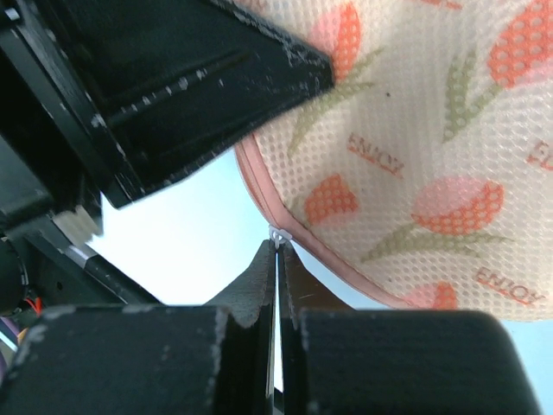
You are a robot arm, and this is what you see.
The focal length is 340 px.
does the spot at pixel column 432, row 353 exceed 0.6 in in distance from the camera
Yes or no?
yes
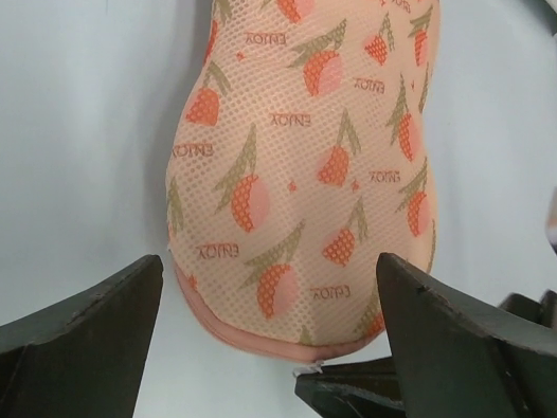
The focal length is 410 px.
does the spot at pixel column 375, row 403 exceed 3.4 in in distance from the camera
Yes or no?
yes
